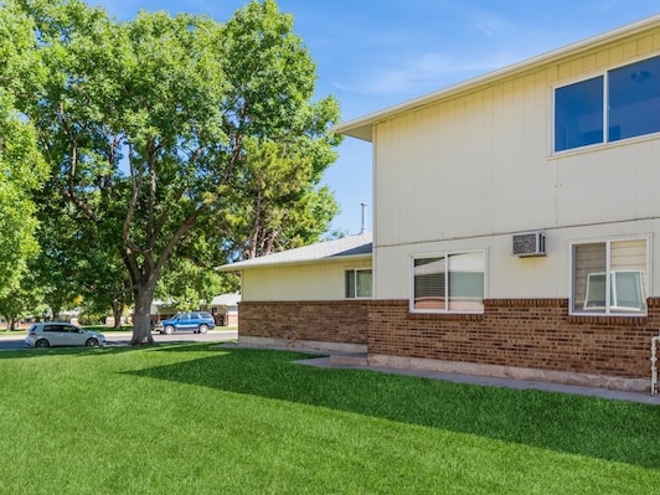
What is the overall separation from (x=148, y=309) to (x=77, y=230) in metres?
4.31

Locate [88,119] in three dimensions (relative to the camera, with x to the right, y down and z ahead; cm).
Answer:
(-840, -445, 2086)

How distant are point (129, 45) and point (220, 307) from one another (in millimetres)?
39814

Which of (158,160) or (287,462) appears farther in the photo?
(158,160)

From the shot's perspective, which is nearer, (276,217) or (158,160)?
(158,160)

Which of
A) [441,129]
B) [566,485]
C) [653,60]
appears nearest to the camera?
[566,485]

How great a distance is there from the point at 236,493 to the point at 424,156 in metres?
8.93

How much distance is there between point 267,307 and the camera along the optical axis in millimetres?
20736

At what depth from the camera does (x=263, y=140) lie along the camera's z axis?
2292cm

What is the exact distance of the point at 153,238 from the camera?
24003mm

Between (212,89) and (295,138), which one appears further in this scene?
(295,138)

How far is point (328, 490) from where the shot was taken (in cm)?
485

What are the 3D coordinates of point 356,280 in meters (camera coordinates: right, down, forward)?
(0.80, 1.00, 17.75)

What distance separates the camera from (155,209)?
2461 cm

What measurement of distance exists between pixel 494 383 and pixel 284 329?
10.8m

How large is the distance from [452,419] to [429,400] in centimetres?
131

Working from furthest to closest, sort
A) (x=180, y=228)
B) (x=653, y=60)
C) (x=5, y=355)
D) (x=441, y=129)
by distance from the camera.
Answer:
(x=180, y=228)
(x=5, y=355)
(x=441, y=129)
(x=653, y=60)

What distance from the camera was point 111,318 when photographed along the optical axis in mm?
66923

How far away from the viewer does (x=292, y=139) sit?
962 inches

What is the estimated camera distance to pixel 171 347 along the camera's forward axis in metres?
20.9

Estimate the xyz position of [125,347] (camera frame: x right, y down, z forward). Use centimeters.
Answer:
(-802, 395, 2343)

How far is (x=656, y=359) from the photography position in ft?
28.3

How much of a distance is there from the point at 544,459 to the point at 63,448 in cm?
486
